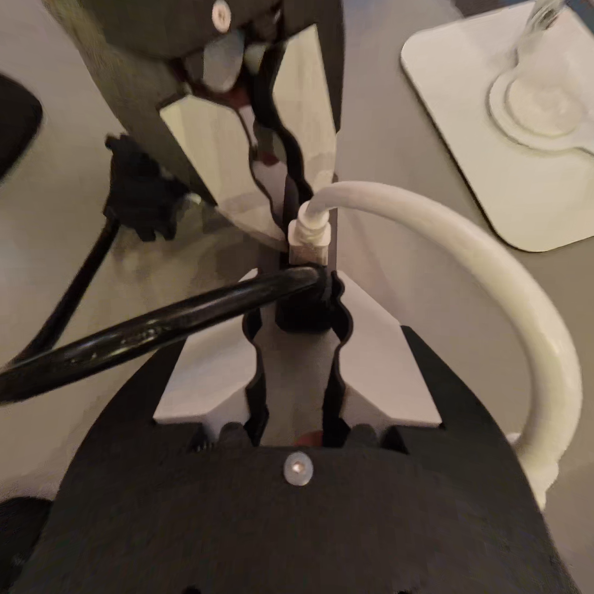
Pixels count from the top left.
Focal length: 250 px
### The spot at (488, 544) or the white plug located at (308, 236): which one is nearer the camera?
The spot at (488, 544)

### How far off is the spot at (487, 151) from whoever took this picture (mm)? A rough figure will do.
202 mm

### I want the depth gap: how far behind the spot at (282, 272) is the spot at (53, 284) (mm)? A rough figure will do.
116 mm

### Please report the distance between the lens and the spot at (132, 115). In mm, please. A rough figure will do.
89 mm

### depth check: the spot at (355, 10) vs the spot at (360, 154), which is farther
The spot at (355, 10)

### Report the point-to-point distance between the white plug located at (308, 236) and the spot at (355, 10). In mm, please. A rough figure will do.
284 mm

